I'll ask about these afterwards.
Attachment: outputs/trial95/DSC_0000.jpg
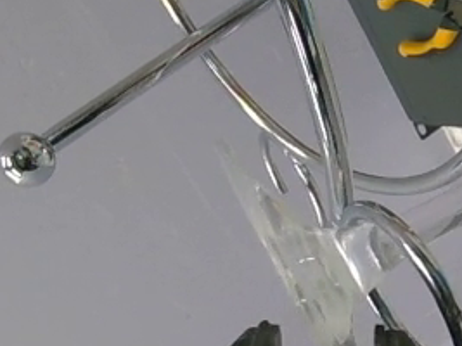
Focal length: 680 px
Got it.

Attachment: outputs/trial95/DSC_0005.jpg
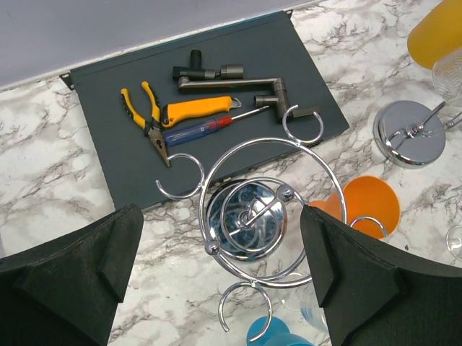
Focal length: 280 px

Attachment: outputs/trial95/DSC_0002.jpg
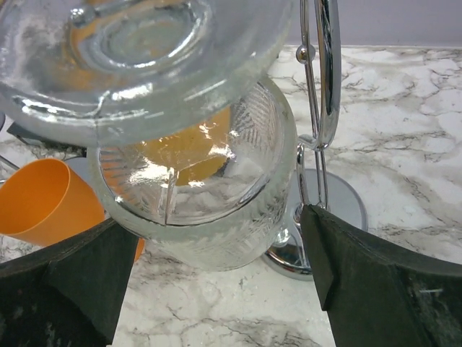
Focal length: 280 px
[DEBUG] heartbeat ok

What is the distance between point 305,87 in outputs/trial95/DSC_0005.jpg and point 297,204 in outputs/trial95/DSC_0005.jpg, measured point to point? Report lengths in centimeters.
22.6cm

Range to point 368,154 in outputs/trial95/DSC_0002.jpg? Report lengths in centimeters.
40.4cm

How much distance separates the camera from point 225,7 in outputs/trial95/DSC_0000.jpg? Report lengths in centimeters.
62.5cm

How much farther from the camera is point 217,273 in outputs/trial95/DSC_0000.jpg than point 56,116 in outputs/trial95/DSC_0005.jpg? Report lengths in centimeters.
12.6cm

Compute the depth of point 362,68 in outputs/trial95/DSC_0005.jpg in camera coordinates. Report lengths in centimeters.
62.3cm

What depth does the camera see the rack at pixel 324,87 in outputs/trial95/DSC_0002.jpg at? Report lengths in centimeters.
13.9cm

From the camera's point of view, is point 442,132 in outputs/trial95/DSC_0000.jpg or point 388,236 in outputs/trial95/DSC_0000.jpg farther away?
point 442,132 in outputs/trial95/DSC_0000.jpg

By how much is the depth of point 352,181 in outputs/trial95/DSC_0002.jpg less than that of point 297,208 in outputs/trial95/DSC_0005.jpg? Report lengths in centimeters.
13.9cm

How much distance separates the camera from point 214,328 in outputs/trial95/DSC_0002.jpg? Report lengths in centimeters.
32.8cm

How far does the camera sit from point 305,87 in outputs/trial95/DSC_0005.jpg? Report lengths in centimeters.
54.4cm

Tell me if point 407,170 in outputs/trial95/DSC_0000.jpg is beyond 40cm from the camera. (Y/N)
Y

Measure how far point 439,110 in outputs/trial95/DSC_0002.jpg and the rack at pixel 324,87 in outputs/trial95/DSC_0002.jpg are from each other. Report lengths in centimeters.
38.6cm

